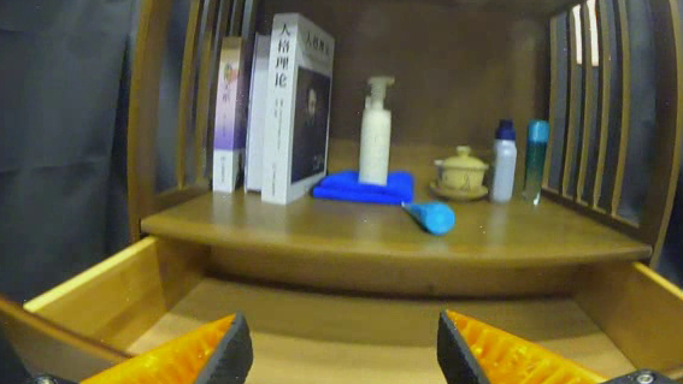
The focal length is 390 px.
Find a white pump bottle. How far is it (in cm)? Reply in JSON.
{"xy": [377, 117], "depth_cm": 56.7}
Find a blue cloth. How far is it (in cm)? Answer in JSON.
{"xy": [340, 187], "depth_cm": 53.7}
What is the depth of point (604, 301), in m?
0.346
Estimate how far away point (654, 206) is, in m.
0.318
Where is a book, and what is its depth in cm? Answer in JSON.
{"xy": [302, 45], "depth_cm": 48.3}
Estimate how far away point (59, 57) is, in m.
0.733
